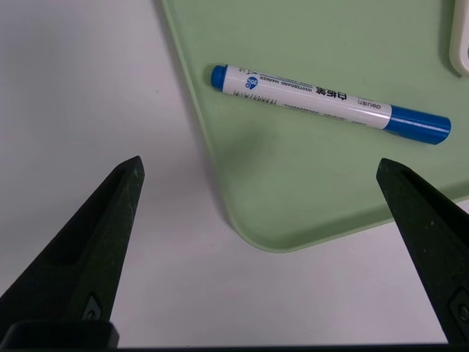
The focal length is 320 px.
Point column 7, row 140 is 0 centimetres above the table.
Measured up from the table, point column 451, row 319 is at 13 centimetres.
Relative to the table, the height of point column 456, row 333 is 13 centimetres.
